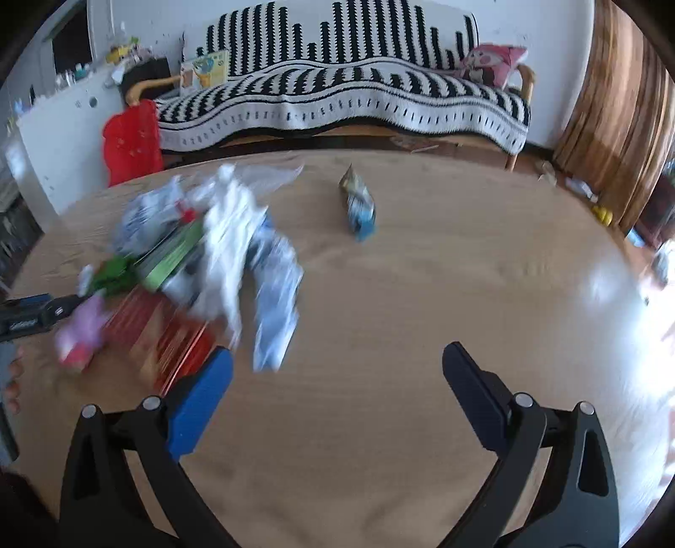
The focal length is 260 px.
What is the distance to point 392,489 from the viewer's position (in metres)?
0.101

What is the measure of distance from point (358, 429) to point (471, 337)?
0.311 feet

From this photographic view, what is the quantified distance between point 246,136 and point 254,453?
2.955 feet

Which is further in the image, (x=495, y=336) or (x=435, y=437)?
(x=495, y=336)

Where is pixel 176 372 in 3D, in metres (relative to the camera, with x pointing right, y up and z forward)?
(-0.096, -0.056, 0.122)

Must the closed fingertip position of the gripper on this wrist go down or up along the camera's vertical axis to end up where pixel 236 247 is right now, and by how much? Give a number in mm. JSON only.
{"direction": "up", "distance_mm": 55}

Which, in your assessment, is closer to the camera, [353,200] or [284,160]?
[353,200]

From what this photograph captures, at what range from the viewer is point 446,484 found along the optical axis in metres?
0.099

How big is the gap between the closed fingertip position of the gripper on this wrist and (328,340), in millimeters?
31

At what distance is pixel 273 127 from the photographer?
28.40 inches

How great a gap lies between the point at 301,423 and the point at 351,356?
50mm

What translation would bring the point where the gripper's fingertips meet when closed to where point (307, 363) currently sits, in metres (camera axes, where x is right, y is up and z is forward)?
(-0.021, -0.016, 0.021)

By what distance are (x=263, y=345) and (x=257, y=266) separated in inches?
2.09

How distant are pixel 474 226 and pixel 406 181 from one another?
0.302ft

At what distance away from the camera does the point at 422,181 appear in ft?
0.888

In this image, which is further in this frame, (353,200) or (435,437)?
(353,200)

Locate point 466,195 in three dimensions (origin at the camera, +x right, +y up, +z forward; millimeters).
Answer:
(142, 92, 255)

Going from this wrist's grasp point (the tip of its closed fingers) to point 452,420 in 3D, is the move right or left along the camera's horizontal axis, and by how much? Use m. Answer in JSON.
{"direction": "right", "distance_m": 0.064}

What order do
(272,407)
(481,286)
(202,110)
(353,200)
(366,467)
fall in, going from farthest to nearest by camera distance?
(202,110), (353,200), (481,286), (272,407), (366,467)

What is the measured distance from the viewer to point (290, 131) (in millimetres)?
732

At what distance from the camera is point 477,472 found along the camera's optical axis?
10.0cm

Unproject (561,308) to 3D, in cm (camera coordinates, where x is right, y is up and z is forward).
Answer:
(19.3, -2.7, 16.2)

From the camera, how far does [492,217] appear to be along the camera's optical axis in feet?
0.758

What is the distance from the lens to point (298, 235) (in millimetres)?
219

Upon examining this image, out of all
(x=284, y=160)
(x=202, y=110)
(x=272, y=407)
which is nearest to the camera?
(x=272, y=407)

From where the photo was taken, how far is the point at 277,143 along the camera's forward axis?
818 mm

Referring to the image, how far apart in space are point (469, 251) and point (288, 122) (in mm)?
739
